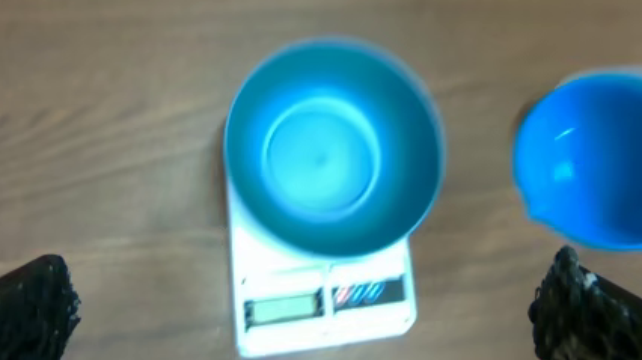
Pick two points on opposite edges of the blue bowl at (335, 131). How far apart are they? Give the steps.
Physical size ≈ 16.6 cm
Edges: (335, 39), (335, 256)
Apparent size = 256 - 39 = 217 px
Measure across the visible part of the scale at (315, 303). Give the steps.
Physical size ≈ 15.3 cm
Edges: (233, 269), (409, 260)
Apparent size = √((409 - 233)² + (269 - 260)²) = 176 px
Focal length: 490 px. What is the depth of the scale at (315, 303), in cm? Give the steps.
Depth = focal length × physical size / apparent size = 490 × 15.3 / 176 = 42.6 cm
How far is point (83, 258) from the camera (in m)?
0.404
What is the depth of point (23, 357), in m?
0.083
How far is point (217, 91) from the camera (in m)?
0.468
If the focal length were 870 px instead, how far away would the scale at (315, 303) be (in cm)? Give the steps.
Depth = focal length × physical size / apparent size = 870 × 15.3 / 176 = 75.6 cm
